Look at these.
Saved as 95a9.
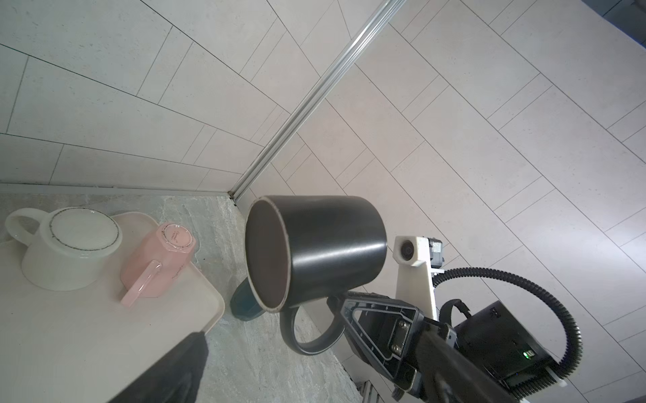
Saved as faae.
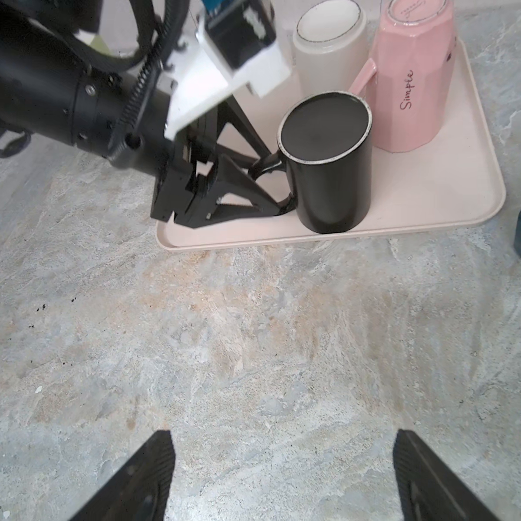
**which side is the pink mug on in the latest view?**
Right.

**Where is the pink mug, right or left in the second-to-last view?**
Left.

